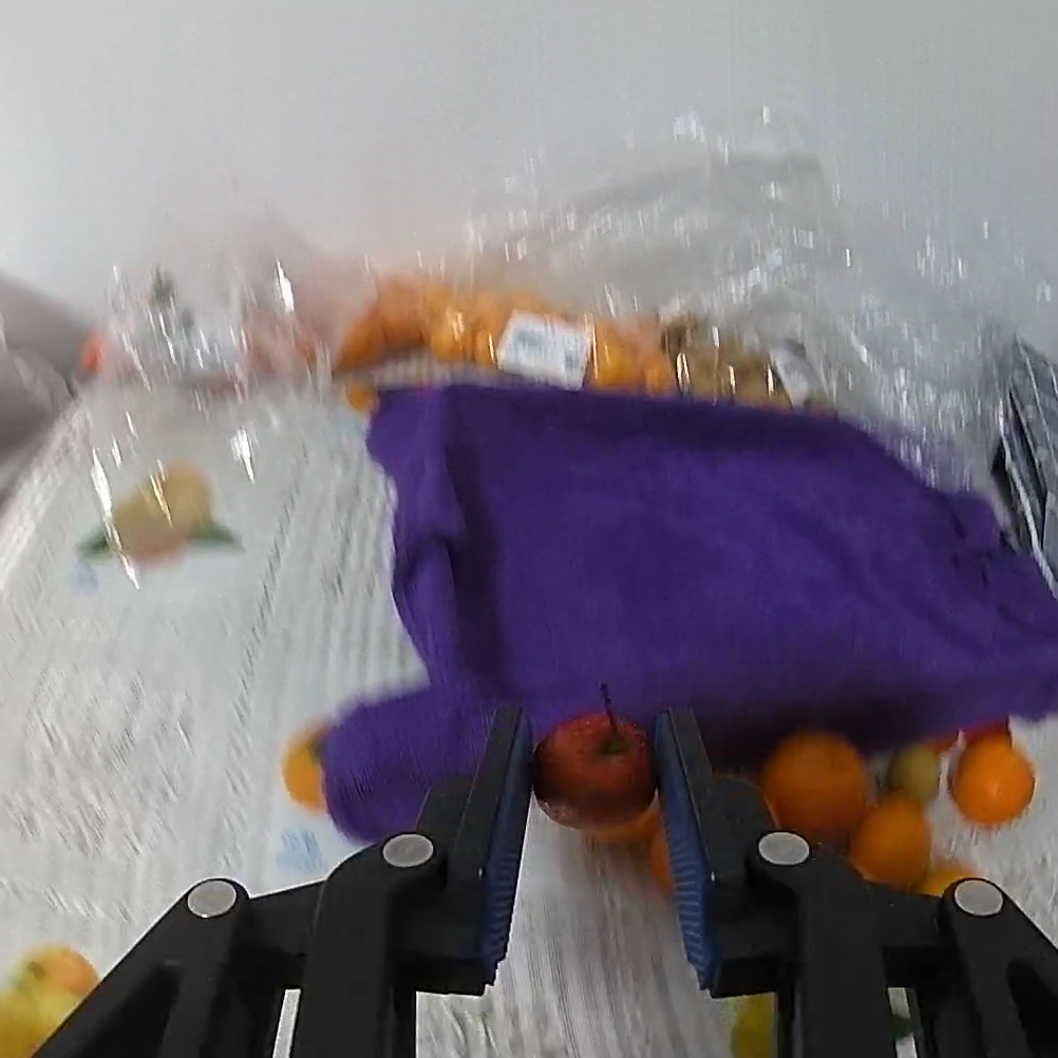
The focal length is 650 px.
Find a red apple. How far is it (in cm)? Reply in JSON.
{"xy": [592, 770], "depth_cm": 10.9}
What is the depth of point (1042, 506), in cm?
39.0
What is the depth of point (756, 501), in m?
0.359
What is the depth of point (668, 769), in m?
0.101
